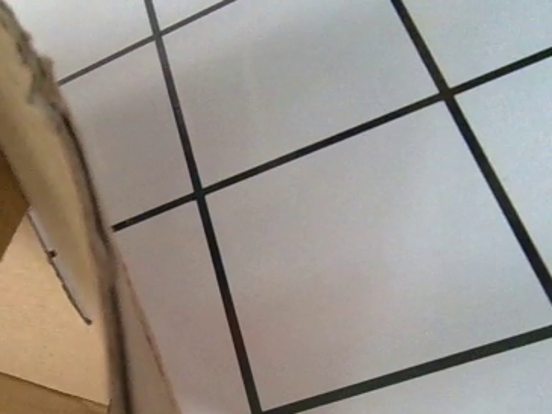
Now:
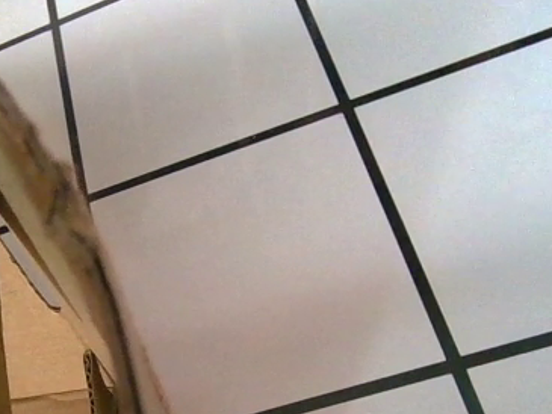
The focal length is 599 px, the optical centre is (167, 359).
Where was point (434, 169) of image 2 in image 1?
[259, 250]
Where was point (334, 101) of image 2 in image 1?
[190, 190]
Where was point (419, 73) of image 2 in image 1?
[257, 164]
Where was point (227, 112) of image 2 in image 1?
[109, 199]
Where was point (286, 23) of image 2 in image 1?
[161, 119]
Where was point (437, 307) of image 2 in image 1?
[249, 369]
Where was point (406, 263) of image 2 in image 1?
[230, 332]
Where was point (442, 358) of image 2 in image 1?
[248, 413]
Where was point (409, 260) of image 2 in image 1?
[232, 329]
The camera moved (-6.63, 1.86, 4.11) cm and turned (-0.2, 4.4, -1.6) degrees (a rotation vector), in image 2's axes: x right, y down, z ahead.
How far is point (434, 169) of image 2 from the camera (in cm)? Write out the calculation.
Match in image 1: (259, 250)
Lens distortion: small
Without the rotation = (259, 250) rotated by (0.2, -4.4, 1.6) degrees = (215, 251)
Parallax in x = 215 − 434 = -219 px
Pixels from centre = 215 − 167 = 48 px
Depth = (focal length × move right − pixels from centre × move ahead) ÷ parallax = (599 × (-6.63) − 48 × 4.11) ÷ (-219) = (-3971.37 − 197.28) ÷ (-219) = -4168.65 ÷ (-219) = 19.0 cm
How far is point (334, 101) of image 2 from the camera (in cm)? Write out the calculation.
Match in image 1: (190, 190)
Lens distortion: small
Without the rotation = (190, 190) rotated by (0.2, -4.4, 1.6) degrees = (149, 188)
Parallax in x = 149 − 334 = -185 px
Pixels from centre = 149 − 167 = -18 px
Depth = (focal length × move right − pixels from centre × move ahead) ÷ parallax = (599 × (-6.63) − (-18) × 4.11) ÷ (-185) = (-3971.37 − (-73.98)) ÷ (-185) = -3897.39 ÷ (-185) = 21.1 cm
